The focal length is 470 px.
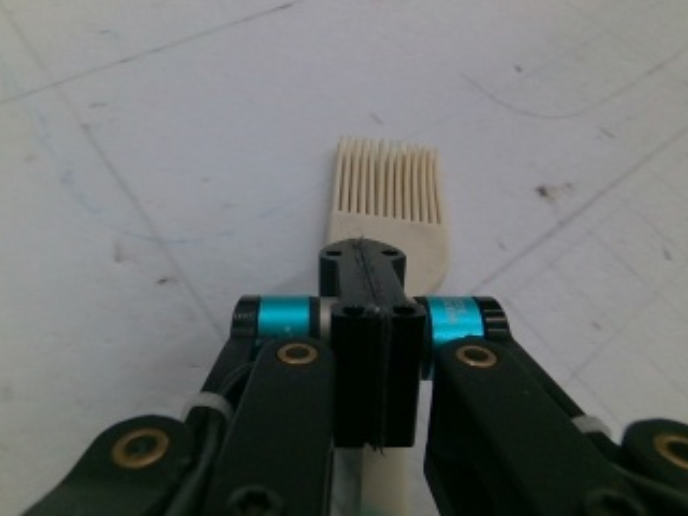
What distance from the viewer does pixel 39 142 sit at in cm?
12.9

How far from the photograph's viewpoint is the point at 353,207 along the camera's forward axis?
123 mm

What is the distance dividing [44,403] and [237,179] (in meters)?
0.074

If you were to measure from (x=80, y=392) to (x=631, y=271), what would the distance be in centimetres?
14.9

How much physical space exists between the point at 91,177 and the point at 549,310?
0.432 feet

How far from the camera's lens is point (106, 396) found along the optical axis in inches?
3.91

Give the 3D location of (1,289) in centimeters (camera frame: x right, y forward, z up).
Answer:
(-8.3, 10.7, -0.8)

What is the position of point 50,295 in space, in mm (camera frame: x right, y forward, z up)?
(-71, 108, -9)

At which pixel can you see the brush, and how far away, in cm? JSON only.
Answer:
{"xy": [388, 211], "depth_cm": 12.2}

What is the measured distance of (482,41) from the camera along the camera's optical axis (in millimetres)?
186

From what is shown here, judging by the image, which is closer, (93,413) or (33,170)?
(93,413)

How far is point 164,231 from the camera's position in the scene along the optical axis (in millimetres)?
122

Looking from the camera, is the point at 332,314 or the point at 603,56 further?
the point at 603,56

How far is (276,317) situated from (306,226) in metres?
0.051

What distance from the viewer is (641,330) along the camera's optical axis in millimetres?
131

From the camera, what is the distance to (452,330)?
0.082 meters

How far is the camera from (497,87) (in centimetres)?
17.3

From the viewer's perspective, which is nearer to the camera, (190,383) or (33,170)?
(190,383)
